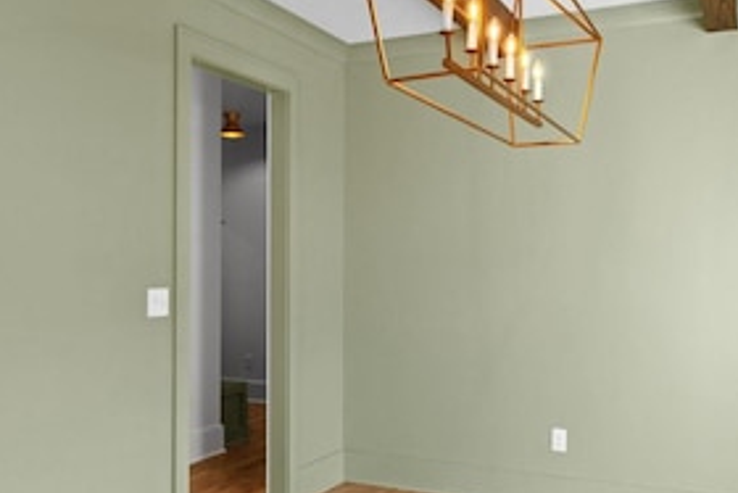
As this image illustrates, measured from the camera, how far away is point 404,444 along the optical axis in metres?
4.33

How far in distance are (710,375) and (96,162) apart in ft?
9.54

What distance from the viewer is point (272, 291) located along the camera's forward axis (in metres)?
4.09

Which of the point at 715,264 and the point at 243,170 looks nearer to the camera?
the point at 715,264

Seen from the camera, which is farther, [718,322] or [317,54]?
[317,54]

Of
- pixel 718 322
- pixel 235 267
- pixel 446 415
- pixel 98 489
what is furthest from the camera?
pixel 235 267

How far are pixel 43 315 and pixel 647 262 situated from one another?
8.98ft

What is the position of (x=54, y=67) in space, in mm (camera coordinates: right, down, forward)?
(-1115, -634, 2760)

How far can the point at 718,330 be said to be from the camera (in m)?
3.57

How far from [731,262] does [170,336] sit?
261 centimetres

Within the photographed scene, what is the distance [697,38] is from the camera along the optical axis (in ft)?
12.0

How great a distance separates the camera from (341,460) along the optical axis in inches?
176

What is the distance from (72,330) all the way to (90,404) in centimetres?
30

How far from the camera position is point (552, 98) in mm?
4037

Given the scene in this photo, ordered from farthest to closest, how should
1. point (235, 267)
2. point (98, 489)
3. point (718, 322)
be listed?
point (235, 267) > point (718, 322) > point (98, 489)

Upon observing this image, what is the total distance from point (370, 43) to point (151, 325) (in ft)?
7.06

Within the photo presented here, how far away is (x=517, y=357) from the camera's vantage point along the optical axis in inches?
159

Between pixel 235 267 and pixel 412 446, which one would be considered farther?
pixel 235 267

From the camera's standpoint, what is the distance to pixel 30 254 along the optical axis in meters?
2.65

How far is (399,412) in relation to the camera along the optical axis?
4.35 m

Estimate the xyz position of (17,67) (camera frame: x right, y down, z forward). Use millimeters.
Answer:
(-1187, -604, 2635)

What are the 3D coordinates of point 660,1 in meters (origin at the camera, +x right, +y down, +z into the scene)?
(1.44, -1.20, 3.71)

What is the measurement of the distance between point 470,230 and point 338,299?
892mm
